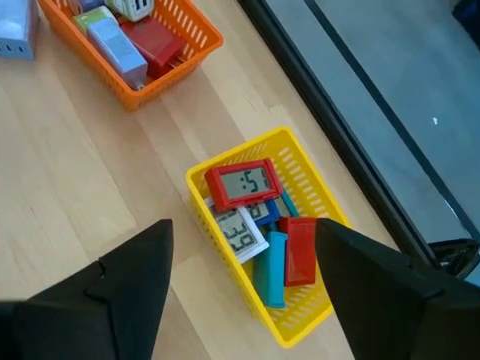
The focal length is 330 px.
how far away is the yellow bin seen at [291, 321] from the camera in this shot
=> Around 0.260 m
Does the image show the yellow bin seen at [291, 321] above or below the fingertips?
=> Below
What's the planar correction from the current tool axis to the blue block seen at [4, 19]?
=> 0.196 m to the left, then 0.086 m up
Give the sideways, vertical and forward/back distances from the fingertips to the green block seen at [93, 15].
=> 0.125 m to the left, then 0.091 m up, then 0.234 m forward
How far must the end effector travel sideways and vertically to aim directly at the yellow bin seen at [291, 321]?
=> 0.049 m to the right, then 0.144 m down
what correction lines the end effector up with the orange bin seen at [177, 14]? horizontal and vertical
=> 0.051 m to the left, then 0.095 m up
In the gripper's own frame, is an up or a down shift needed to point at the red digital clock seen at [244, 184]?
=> Down
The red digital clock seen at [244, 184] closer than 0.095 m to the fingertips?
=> No
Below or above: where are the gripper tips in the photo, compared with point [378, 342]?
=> Above
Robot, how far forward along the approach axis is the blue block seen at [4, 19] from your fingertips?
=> Around 0.214 m
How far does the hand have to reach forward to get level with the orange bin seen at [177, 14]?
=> Around 0.266 m
